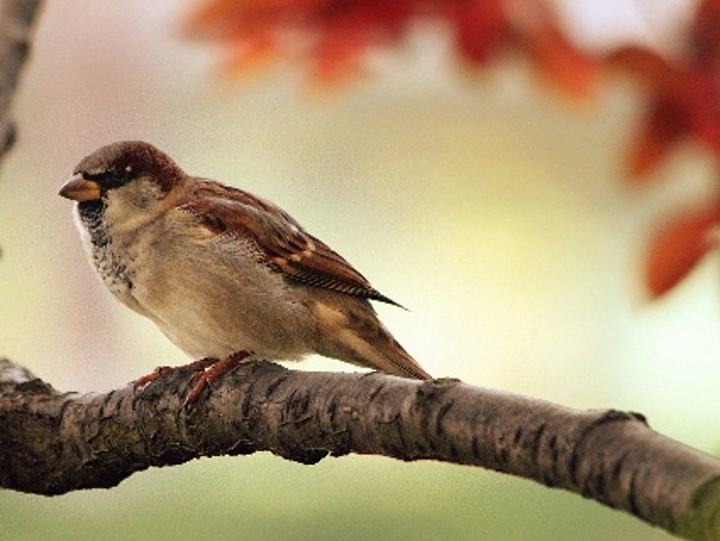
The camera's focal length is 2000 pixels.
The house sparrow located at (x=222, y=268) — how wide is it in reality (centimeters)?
~7.5 centimeters
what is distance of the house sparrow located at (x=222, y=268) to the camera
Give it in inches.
~27.5 inches
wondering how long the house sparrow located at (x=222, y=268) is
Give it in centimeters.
~14.3 centimeters
